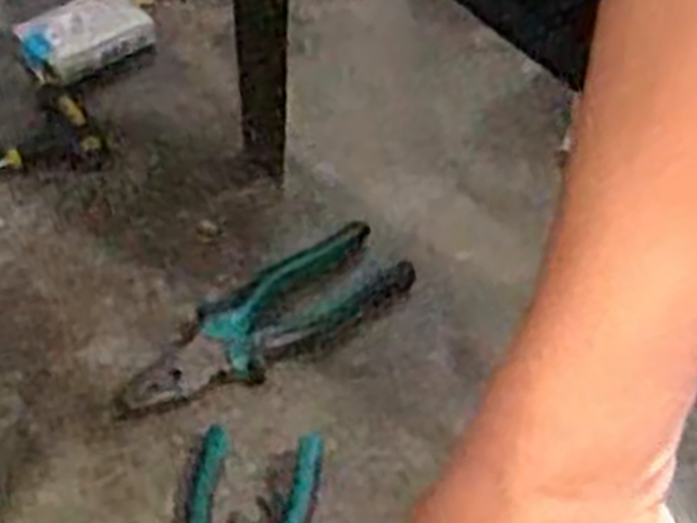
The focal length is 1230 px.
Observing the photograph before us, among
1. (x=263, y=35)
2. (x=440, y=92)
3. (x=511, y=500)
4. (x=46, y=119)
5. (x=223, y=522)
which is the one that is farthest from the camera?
(x=440, y=92)

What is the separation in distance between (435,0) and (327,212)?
0.221m

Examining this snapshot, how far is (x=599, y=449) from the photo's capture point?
1.139 feet

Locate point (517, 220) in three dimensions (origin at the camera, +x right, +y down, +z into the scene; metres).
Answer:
(0.110, -0.027, 0.816)

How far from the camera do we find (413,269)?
771 millimetres

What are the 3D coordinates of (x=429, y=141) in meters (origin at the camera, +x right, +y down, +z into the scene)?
(0.055, -0.082, 0.853)

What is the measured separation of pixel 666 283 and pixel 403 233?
46.0 centimetres

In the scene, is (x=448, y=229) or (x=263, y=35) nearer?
(x=263, y=35)

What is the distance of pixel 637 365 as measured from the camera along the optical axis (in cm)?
33.9

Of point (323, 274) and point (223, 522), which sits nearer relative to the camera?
point (223, 522)

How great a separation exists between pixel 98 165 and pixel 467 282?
248mm

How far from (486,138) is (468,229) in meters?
0.087

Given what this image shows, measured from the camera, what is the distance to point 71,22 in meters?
0.851

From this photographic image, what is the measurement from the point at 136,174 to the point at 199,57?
0.402 ft

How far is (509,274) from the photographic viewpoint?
2.582 ft

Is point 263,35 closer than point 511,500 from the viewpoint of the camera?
No

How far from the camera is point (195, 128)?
82.9 cm

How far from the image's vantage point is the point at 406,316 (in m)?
0.753

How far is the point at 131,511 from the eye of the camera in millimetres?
636

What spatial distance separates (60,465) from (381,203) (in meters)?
0.279

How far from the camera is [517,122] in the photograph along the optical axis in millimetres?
870

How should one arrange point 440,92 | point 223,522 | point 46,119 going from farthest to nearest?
point 440,92 → point 46,119 → point 223,522

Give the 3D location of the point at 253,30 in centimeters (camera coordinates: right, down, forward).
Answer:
(-5.5, -13.4, 71.9)
